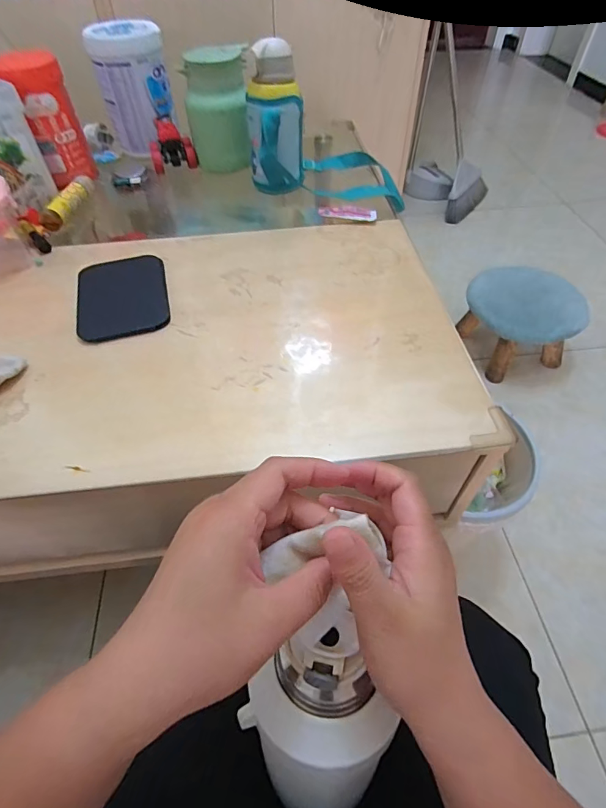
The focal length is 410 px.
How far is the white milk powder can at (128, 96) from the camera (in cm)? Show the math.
Edge pixels: (103, 21), (148, 157)
True size ~ 27.0 cm
Size in pixels = sqrt((148 - 103)**2 + (157 - 21)**2) = 143 px
Depth = focal length * true size / size in pixels = 410 * 27.0 / 143 = 77.4 cm
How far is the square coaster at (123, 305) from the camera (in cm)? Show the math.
Edge pixels: (76, 304), (170, 304)
True size ~ 12.3 cm
Size in pixels = 170 - 76 = 94 px
Depth = focal length * true size / size in pixels = 410 * 12.3 / 94 = 53.6 cm
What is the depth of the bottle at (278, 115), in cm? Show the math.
Edge pixels: (275, 37), (274, 194)
True size ~ 24.8 cm
Size in pixels = sqrt((275 - 274)**2 + (194 - 37)**2) = 157 px
Depth = focal length * true size / size in pixels = 410 * 24.8 / 157 = 64.8 cm
